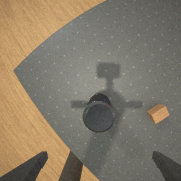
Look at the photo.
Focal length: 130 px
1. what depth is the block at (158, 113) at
29.0 centimeters
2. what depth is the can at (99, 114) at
20.4 centimeters
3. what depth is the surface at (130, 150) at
34.1 centimeters
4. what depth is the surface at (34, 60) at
34.3 centimeters
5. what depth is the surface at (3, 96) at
106.7 centimeters
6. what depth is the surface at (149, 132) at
33.4 centimeters
